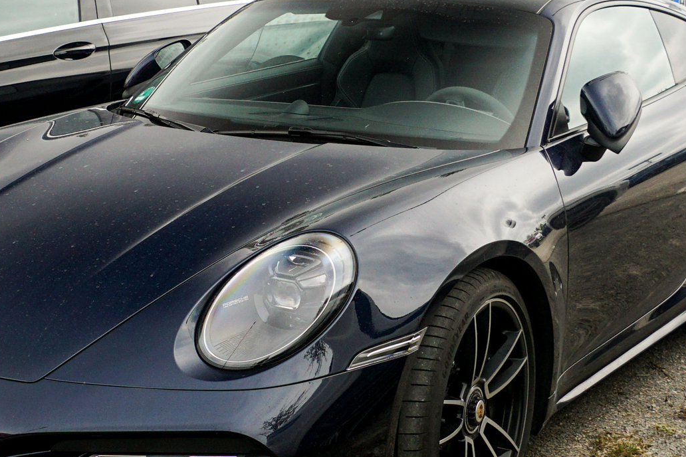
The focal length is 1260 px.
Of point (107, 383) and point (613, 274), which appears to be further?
point (613, 274)

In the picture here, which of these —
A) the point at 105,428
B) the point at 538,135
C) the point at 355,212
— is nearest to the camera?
the point at 105,428

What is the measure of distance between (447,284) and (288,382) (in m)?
0.52

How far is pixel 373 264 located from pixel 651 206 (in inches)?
55.3

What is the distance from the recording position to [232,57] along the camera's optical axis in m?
4.09

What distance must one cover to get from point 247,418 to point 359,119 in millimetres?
1326

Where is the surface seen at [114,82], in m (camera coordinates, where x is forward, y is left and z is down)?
(5.68, 1.04, -0.67)

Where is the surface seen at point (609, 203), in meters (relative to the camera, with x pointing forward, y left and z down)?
(3.63, -0.74, -0.07)

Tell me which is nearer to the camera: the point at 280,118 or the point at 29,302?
the point at 29,302

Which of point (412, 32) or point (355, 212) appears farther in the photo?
point (412, 32)

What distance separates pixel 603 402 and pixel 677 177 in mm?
764

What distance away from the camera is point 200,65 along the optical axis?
412cm

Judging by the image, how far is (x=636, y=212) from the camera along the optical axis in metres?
3.80

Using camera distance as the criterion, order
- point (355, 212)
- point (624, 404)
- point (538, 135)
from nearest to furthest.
1. point (355, 212)
2. point (538, 135)
3. point (624, 404)

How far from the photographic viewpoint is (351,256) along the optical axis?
9.13ft

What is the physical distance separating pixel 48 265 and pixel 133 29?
3087mm

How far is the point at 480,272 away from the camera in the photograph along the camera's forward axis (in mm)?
3029

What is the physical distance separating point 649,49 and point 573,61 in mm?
647

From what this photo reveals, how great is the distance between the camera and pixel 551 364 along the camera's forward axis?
3.35 m

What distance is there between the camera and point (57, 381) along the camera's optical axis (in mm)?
2549

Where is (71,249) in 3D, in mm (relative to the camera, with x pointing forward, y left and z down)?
(2937, 642, 50)

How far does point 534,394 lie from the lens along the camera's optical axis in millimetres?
3308

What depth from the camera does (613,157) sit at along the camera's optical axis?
3.71m
